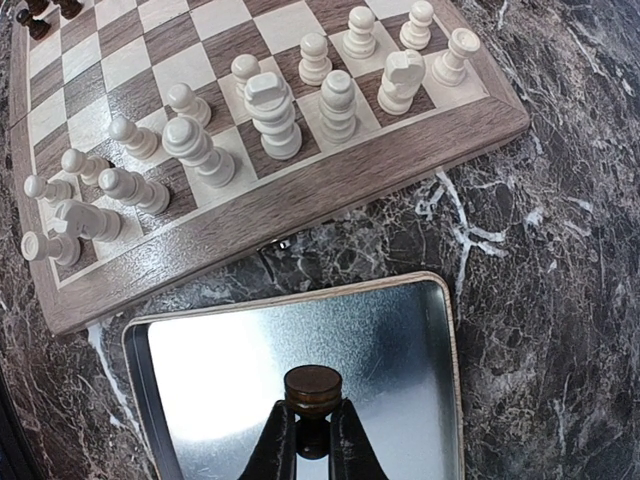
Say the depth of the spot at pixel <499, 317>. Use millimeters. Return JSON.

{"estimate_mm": 164}

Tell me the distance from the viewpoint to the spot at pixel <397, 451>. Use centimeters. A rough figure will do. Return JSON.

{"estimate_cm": 16}

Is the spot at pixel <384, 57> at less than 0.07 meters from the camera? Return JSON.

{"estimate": false}

